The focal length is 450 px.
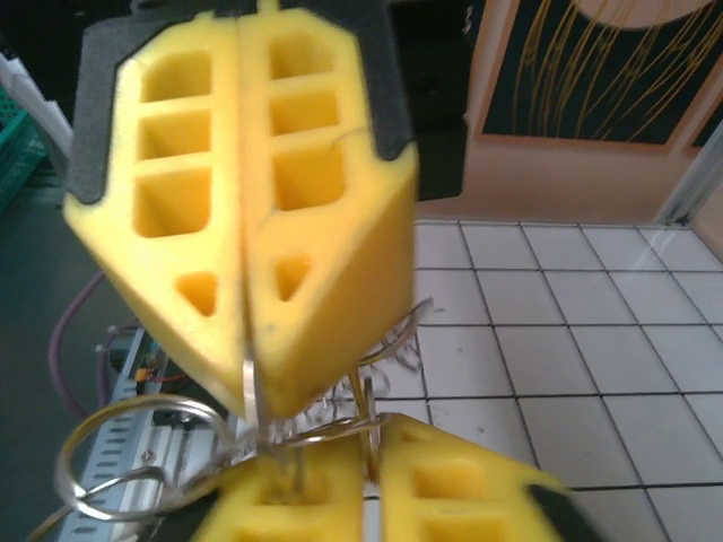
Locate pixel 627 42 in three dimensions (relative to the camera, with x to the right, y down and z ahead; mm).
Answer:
(363, -318, 601)

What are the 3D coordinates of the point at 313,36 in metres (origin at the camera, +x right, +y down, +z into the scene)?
(-0.008, -0.039, 0.073)

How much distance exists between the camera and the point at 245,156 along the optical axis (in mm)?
64

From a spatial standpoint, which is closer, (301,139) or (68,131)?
(301,139)

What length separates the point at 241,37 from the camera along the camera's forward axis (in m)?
0.07

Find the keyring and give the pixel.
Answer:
(102, 435)

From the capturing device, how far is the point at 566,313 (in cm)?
58.7

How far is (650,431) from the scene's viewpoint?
474 millimetres

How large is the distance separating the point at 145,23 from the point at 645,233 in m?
0.82

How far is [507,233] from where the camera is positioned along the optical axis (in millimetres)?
696

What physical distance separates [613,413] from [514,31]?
49.0 centimetres

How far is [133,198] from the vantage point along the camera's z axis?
0.06m

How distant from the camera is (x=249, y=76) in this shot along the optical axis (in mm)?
70

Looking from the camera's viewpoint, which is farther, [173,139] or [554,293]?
[554,293]

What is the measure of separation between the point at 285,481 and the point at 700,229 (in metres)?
0.93

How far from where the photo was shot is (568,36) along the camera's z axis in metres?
0.59

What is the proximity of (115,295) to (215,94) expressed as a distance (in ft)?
1.83

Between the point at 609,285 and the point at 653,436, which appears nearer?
the point at 653,436
